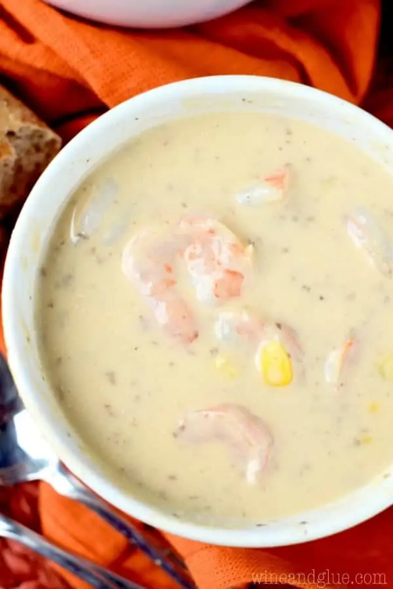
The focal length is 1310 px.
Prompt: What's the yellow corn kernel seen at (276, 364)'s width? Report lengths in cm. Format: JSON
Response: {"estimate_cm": 0.8}

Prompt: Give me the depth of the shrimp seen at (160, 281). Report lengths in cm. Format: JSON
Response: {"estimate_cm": 31.7}

